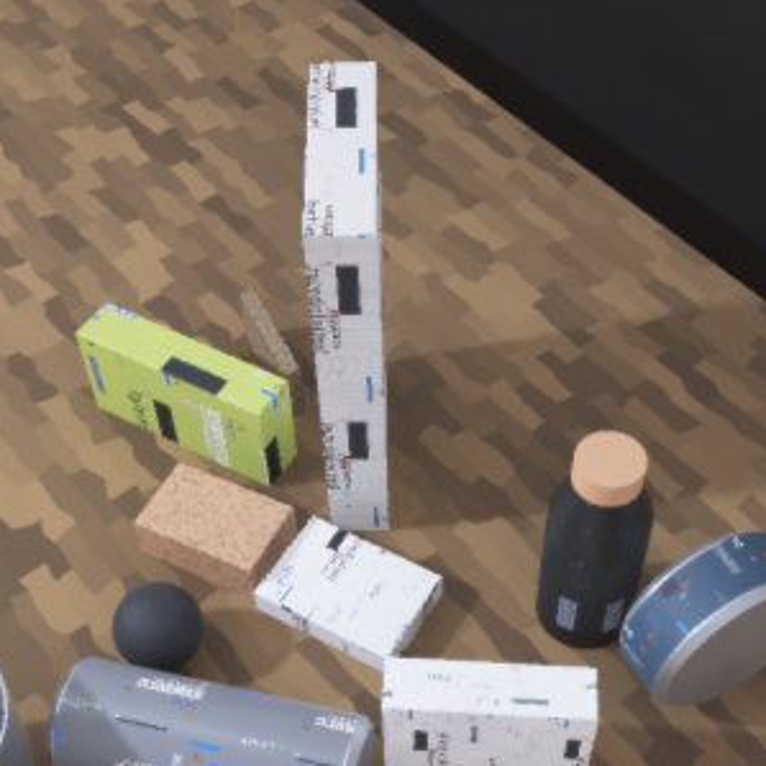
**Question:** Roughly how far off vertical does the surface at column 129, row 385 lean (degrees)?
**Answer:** about 0°

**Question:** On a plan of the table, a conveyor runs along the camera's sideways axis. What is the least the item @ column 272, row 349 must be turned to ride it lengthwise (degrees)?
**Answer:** about 66°

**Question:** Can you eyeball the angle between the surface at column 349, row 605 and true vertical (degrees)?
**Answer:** about 90°

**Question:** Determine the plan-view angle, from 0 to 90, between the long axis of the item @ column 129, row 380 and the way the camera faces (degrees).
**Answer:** about 58°

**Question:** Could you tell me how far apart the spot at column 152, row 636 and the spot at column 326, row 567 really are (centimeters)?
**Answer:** about 9 centimeters

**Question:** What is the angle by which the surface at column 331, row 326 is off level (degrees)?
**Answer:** about 90°

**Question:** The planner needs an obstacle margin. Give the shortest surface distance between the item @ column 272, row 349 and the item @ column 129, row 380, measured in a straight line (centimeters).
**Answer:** about 2 centimeters

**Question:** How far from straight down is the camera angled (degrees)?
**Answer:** about 42°

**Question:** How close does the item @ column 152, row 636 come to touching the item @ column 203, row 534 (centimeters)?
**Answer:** about 2 centimeters

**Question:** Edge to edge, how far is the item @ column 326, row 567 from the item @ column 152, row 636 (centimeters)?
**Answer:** about 3 centimeters

